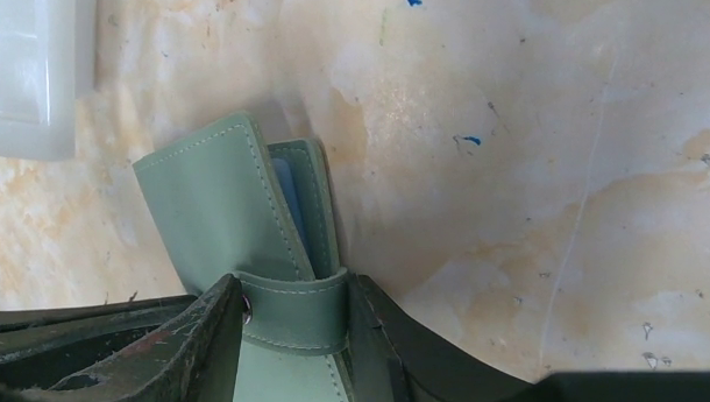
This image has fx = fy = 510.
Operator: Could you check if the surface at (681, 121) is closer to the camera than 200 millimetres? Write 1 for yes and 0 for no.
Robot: 1
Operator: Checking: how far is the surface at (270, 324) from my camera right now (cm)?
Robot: It's 15 centimetres away.
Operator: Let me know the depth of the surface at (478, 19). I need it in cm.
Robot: About 11 centimetres from the camera.
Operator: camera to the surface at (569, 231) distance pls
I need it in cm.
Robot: I'd say 11 centimetres.
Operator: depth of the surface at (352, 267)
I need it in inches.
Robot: Maybe 6 inches.
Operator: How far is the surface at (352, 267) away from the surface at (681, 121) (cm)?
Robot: 9 centimetres
